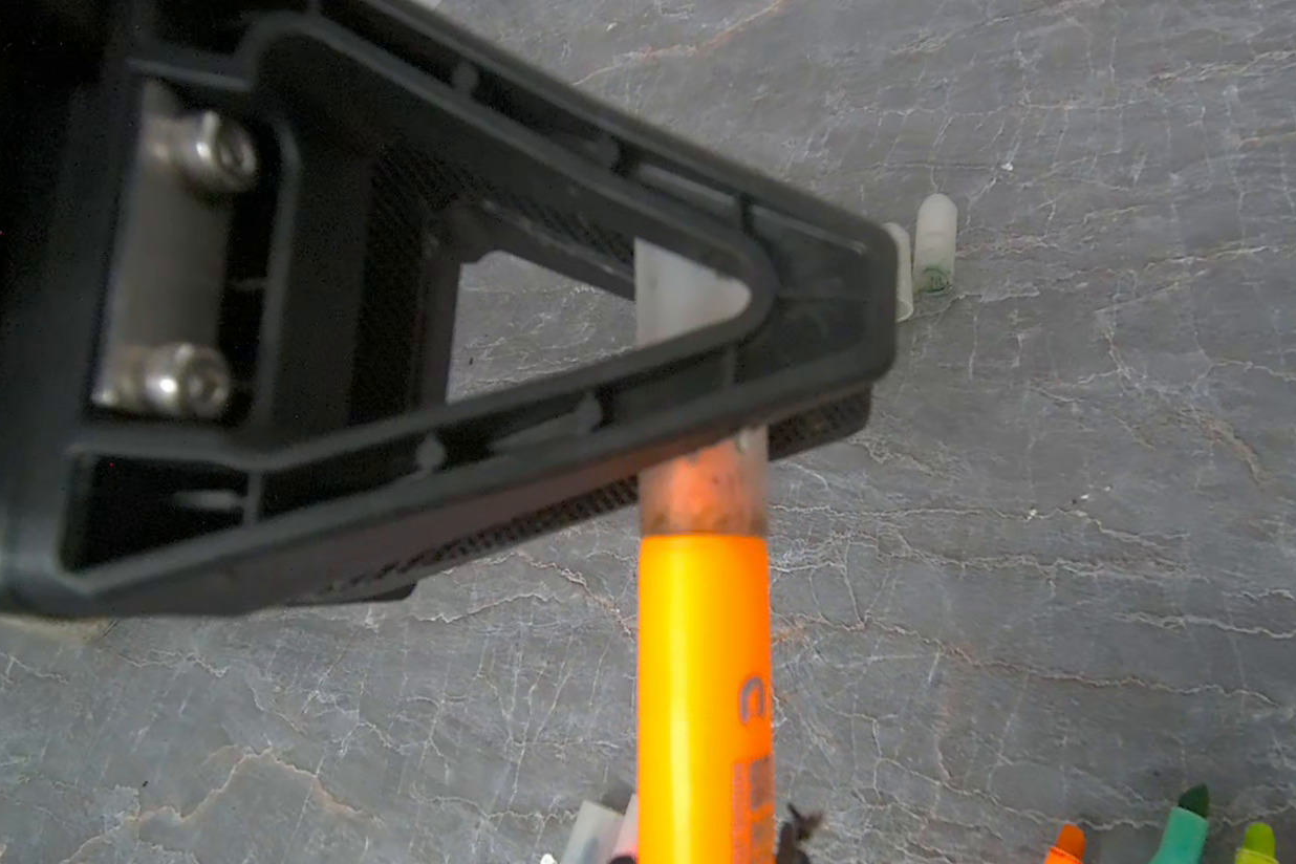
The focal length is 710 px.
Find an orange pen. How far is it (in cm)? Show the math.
Location: (703, 561)
Edge pixels: (638, 790), (773, 788)
Apparent size = √((773 - 638)² + (790 - 788)²) = 135 px
True size ≈ 1.4 cm
Distance from the camera = focal length × true size / apparent size = 710 × 1.4 / 135 = 7.4 cm
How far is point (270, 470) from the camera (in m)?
0.063
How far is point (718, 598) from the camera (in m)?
0.075
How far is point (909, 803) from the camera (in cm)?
20.5
